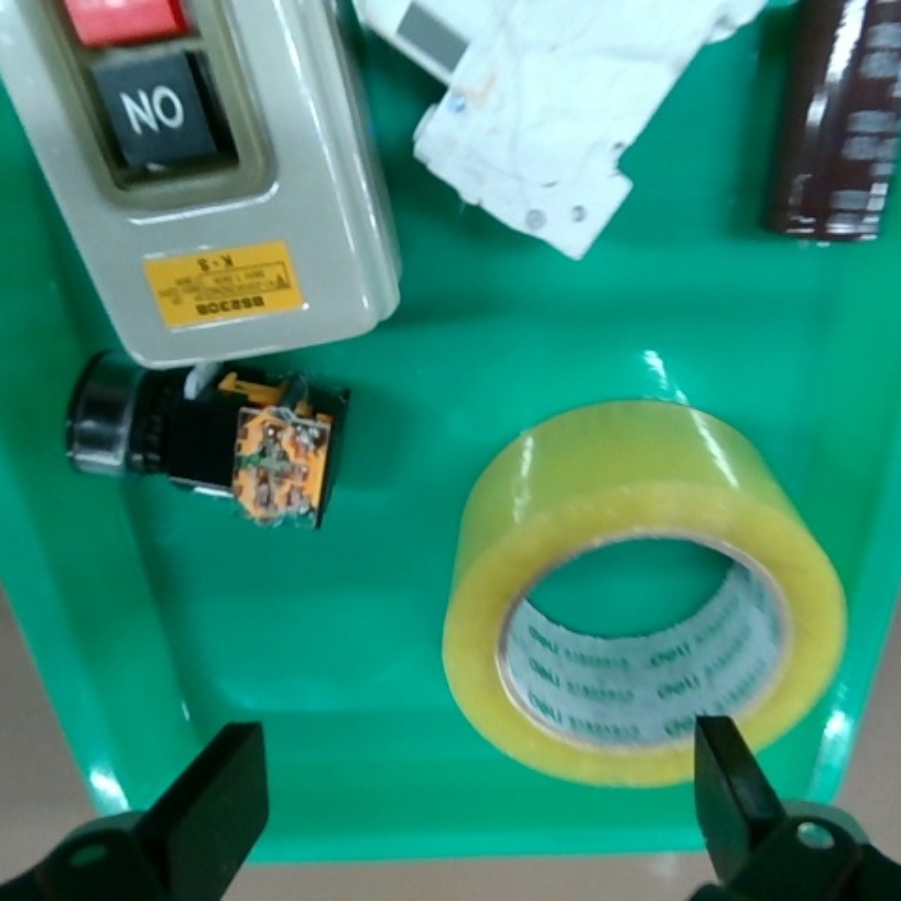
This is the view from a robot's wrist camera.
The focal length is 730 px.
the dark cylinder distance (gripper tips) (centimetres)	16.1
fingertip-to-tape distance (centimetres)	10.4
